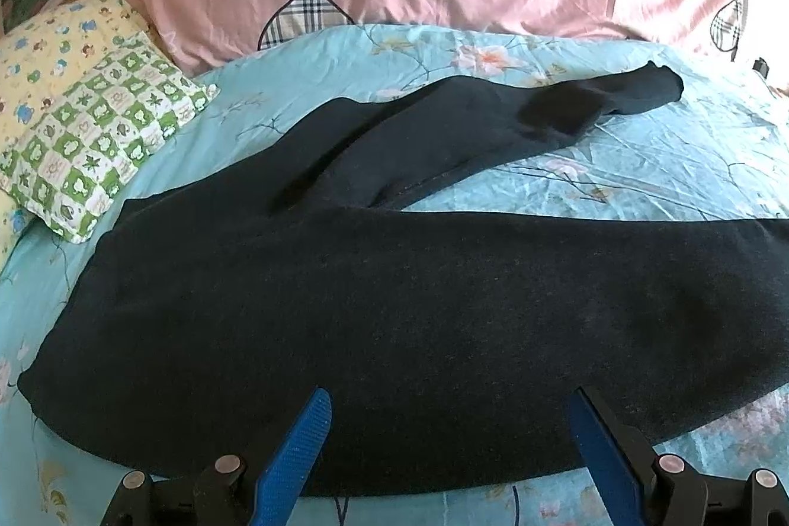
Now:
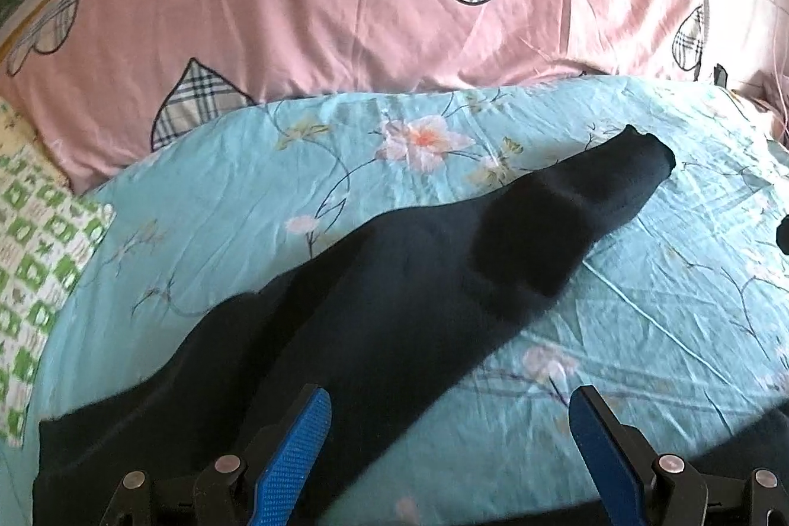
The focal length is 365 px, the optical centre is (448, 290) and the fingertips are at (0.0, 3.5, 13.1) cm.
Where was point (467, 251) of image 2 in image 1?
[515, 112]
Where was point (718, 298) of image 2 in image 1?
[706, 162]
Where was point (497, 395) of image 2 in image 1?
[524, 175]
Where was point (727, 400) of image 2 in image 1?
[707, 207]
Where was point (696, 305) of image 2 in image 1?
[687, 160]
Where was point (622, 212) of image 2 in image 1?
[633, 102]
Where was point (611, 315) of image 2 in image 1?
[616, 152]
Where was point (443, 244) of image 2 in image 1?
[498, 101]
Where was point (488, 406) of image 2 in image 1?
[517, 179]
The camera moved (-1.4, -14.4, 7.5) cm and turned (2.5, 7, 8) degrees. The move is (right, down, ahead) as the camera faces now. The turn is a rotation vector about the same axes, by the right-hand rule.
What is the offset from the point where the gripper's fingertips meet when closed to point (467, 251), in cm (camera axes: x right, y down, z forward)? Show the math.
Match in image 1: (515, 112)
Lens distortion: too large to triangulate
Estimated depth: about 27.2 cm
Right of the camera = (x - centre x) * depth / focal length = (467 - 448) * 27.2 / 365 = 1.4 cm
Down from the camera = (y - centre y) * depth / focal length = (251 - 290) * 27.2 / 365 = -2.9 cm
From the fingertips = (right, down, depth) - fingertips = (1.4, -2.9, 27.2) - (0.0, 3.5, 13.1) = (1.4, -6.4, 14.1) cm
Is that point where the fingertips would close? no
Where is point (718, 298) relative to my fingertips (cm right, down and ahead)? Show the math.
Match in image 1: (706, 162)
Lens distortion: too large to triangulate
Estimated depth: about 22.0 cm
Right of the camera: about 20.5 cm
Down from the camera: about 0.6 cm
From the fingertips = (right, down, depth) - fingertips = (20.5, 0.6, 22.0) - (0.0, 3.5, 13.1) = (20.5, -2.9, 8.9) cm
Is that point where the fingertips would close? no
